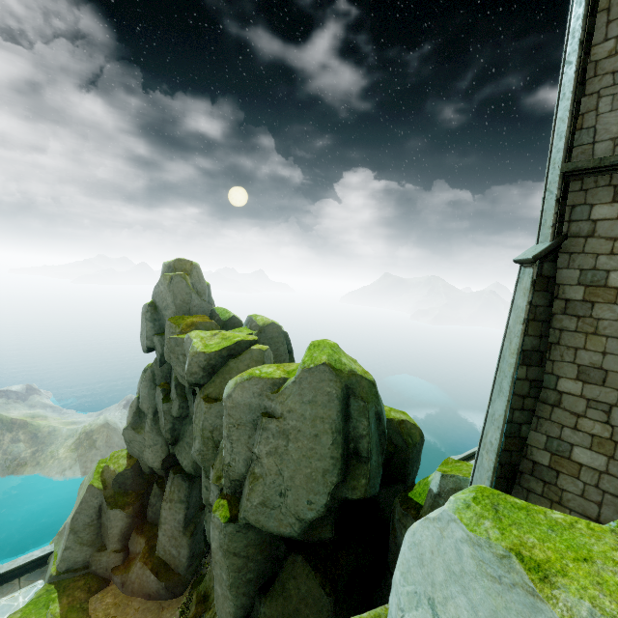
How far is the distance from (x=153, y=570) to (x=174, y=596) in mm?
1938

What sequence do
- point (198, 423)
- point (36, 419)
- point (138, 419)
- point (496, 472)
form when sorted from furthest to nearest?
point (36, 419)
point (138, 419)
point (198, 423)
point (496, 472)

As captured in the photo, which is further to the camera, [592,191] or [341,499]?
[341,499]

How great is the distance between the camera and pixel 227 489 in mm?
10078

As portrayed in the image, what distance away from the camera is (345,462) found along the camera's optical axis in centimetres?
905

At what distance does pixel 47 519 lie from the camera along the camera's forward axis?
39.3m

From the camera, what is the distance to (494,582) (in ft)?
10.4

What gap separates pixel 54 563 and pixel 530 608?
91.3ft

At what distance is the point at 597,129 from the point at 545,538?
8.09 metres

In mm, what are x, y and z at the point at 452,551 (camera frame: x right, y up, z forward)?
(1771, -2999, 3816)

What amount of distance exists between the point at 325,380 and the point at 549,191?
7.39m

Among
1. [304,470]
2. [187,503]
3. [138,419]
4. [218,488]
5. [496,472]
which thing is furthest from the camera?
[138,419]

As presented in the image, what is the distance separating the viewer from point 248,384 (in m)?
9.84

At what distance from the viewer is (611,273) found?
21.6ft

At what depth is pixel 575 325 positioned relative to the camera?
701 centimetres

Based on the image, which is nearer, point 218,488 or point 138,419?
point 218,488

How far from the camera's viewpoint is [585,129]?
6.85 meters

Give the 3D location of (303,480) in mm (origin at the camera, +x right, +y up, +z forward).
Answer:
(-153, -4945, 8914)

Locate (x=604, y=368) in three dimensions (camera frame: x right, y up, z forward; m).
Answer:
(6.38, -1.28, 6.66)

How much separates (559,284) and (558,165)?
275 cm

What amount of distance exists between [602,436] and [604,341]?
205cm

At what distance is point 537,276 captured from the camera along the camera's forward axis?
723cm

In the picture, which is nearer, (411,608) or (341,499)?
(411,608)
